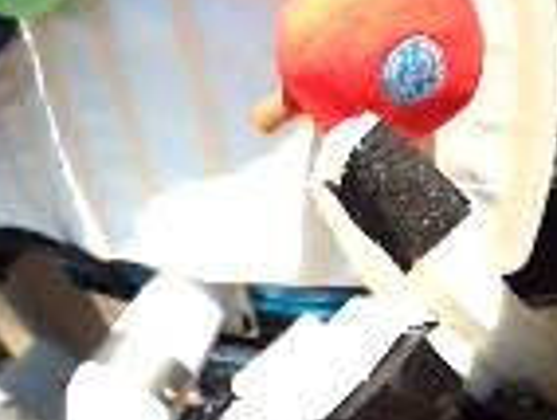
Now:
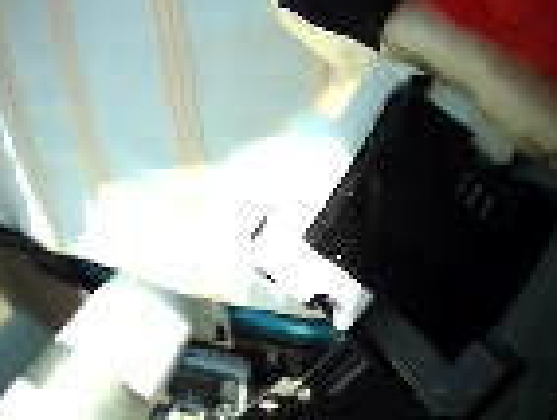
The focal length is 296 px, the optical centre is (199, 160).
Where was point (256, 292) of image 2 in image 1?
[272, 267]
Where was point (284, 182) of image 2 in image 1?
[282, 182]
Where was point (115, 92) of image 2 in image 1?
[162, 130]
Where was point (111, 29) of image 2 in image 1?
[158, 88]
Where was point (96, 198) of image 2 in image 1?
[146, 207]
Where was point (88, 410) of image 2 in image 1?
[148, 380]
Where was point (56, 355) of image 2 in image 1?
[114, 341]
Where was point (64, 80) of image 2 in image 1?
[121, 123]
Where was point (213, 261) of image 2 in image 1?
[239, 246]
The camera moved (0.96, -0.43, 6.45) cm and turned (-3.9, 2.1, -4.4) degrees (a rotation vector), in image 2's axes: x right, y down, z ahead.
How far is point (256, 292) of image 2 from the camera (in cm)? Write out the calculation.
Same point in image 1: (272, 267)
Lens distortion: too large to triangulate
Estimated depth ≈ 15.9 cm
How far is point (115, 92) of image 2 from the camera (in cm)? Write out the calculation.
Same point in image 1: (162, 130)
Lens distortion: small
With the camera's turn undone = (162, 130) rotated by (3.9, -2.1, 4.4) degrees = (154, 106)
Disparity in x = 154 − 115 = 39 px
Pixels from centre = 154 − 199 = -45 px
Depth = (focal length × move right − pixels from centre × move ahead) ÷ disparity = (296 × 0.96 − (-45) × 6.45) ÷ 39 = (284.16 − (-290.25)) ÷ 39 = 574.41 ÷ 39 = 14.7 cm
